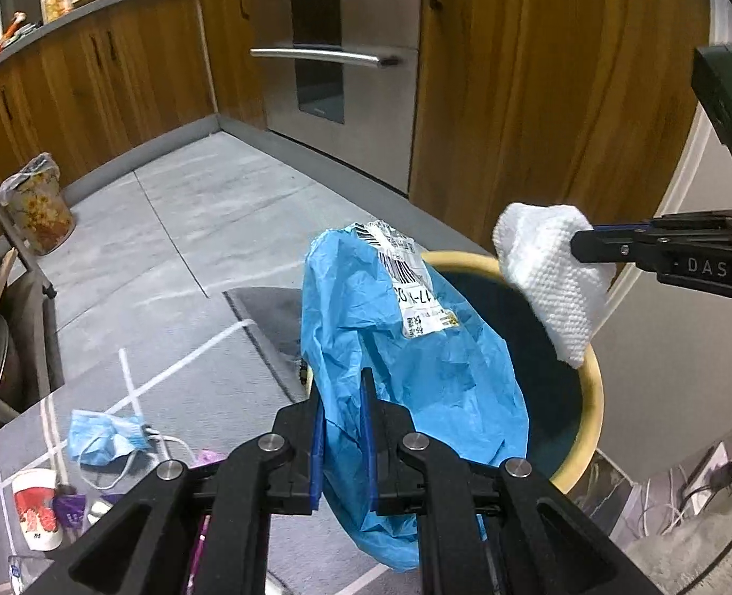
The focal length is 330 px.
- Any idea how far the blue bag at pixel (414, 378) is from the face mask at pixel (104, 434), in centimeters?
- Roughly 25.9 cm
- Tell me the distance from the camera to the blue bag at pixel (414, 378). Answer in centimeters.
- Roughly 12.2 cm
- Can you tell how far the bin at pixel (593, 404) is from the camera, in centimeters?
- Roughly 22.0 cm
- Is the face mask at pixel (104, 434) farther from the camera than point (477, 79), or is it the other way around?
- Point (477, 79)
